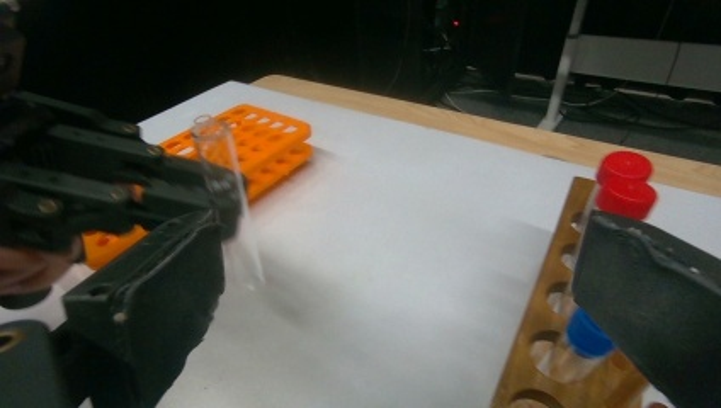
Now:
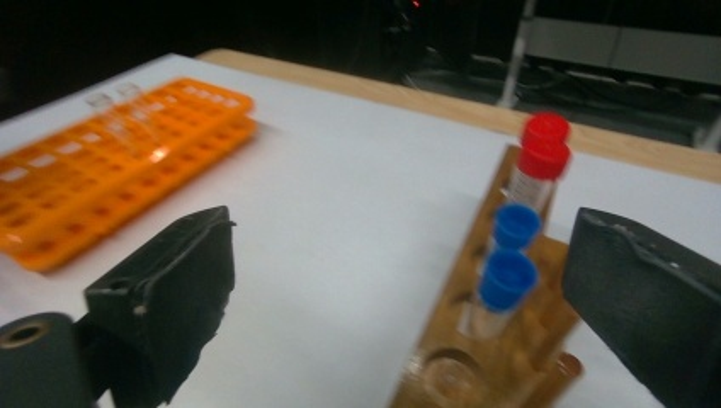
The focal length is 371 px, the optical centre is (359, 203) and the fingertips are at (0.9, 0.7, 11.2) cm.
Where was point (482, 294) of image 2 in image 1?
[571, 337]
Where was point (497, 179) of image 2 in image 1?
[565, 212]
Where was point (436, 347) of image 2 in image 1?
[517, 387]
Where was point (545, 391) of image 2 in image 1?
out of view
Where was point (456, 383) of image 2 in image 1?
out of view
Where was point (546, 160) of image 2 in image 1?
[631, 201]
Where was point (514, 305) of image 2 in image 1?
[605, 351]
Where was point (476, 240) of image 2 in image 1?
[551, 276]
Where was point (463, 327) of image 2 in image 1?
[544, 367]
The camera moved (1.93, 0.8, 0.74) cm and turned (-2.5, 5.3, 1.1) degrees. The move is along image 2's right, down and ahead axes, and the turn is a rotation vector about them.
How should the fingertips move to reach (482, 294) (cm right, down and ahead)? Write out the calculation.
Match in image 1: (571, 337)
Lens distortion: small
Corrected for the turn = (571, 337) rotated by (2.5, -5.3, -1.1) degrees = (527, 310)
Shift in x = 527 - 482 = 45 px
Pixels from centre = 527 - 359 = 168 px
Depth = (focal length × move right - pixels from centre × move ahead) / shift = (371 × 1.93 - 168 × 0.74) / 45 = (716.03 - 124.32) / 45 = 591.71 / 45 = 13.1 cm
Right of the camera = (x - centre x) × depth / focal length = (482 - 359) × 13.1 / 371 = 4.3 cm
Down from the camera = (y - centre y) × depth / focal length = (294 - 203) × 13.1 / 371 = 3.2 cm
Offset = (right, down, depth) - fingertips = (4.3, 3.2, 13.1) - (0.9, 0.7, 11.2) = (3.4, 2.5, 1.9) cm
Would closing now pinch that exact spot? no
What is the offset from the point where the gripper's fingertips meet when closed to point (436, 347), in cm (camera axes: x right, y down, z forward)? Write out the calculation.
Match in image 1: (517, 387)
Lens distortion: small
Corrected for the turn = (517, 387) rotated by (2.5, -5.3, -1.1) degrees = (478, 359)
Shift in x = 478 - 436 = 42 px
Pixels from centre = 478 - 359 = 119 px
Depth = (focal length × move right - pixels from centre × move ahead) / shift = (371 × 1.93 - 119 × 0.74) / 42 = (716.03 - 88.06) / 42 = 627.97 / 42 = 15.0 cm
Right of the camera = (x - centre x) × depth / focal length = (436 - 359) × 15.0 / 371 = 3.1 cm
Down from the camera = (y - centre y) × depth / focal length = (347 - 203) × 15.0 / 371 = 5.8 cm
Offset = (right, down, depth) - fingertips = (3.1, 5.8, 15.0) - (0.9, 0.7, 11.2) = (2.2, 5.1, 3.8) cm
Would closing now pinch that exact spot? no
